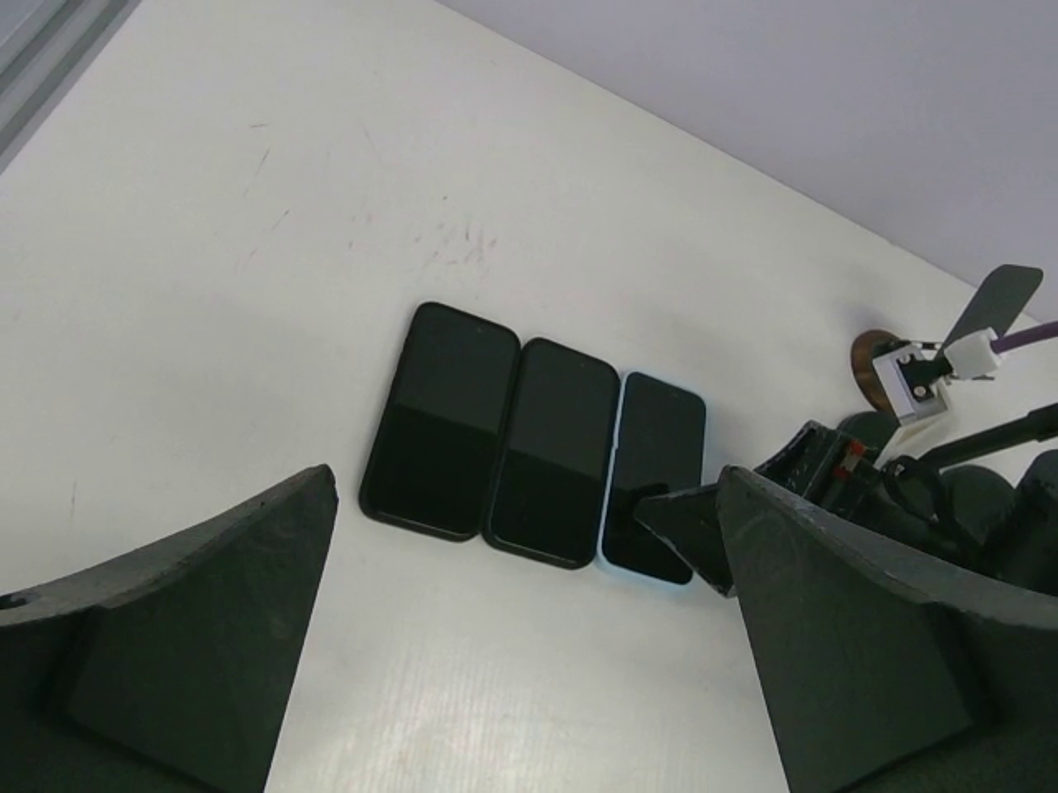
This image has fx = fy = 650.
Determine whether the phone at (435, 453) is wider than 0.14 meters.

No.

Camera distance of the phone at (435, 453) in m?

0.393

